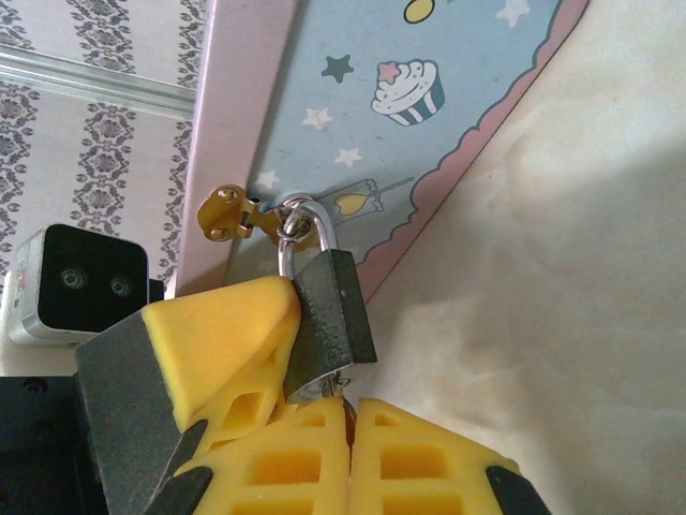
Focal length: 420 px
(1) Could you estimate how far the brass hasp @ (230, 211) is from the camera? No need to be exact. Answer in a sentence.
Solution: The camera is separated from the brass hasp @ (230, 211) by 0.12 meters.
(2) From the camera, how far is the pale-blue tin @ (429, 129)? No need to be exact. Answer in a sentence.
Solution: Seen from the camera, the pale-blue tin @ (429, 129) lies at a depth of 0.11 meters.
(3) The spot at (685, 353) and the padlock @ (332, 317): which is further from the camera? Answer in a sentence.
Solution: Measured from the camera, the farther of the spot at (685, 353) and the padlock @ (332, 317) is the padlock @ (332, 317).
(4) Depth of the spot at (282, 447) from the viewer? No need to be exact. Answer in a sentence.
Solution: The spot at (282, 447) has a depth from the camera of 0.07 meters.
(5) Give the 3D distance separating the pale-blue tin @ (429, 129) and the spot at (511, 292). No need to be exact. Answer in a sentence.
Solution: The distance of the pale-blue tin @ (429, 129) from the spot at (511, 292) is about 0.05 meters.
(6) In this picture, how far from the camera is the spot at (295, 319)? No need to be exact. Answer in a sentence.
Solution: Measured from the camera, the spot at (295, 319) is 0.11 meters away.
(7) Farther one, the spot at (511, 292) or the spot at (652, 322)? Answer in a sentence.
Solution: Of the pair the spot at (511, 292) and the spot at (652, 322), the one farther out is the spot at (511, 292).
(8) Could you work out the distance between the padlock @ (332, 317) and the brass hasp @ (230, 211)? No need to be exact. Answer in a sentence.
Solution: The distance of the padlock @ (332, 317) from the brass hasp @ (230, 211) is about 0.04 meters.
